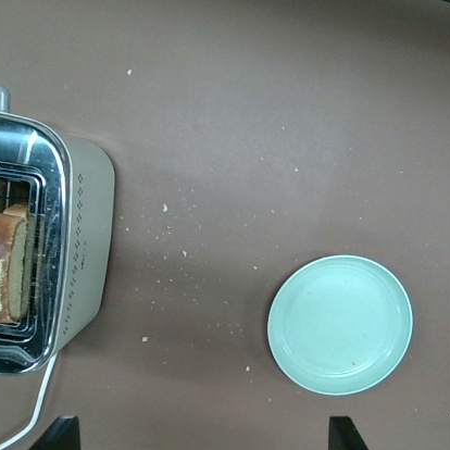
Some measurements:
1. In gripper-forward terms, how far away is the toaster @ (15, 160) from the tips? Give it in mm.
About 222 mm.
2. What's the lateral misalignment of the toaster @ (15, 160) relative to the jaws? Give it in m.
Looks like 0.184 m left.
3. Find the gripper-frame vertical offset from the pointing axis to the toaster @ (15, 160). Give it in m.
It's 0.137 m up in the gripper's frame.
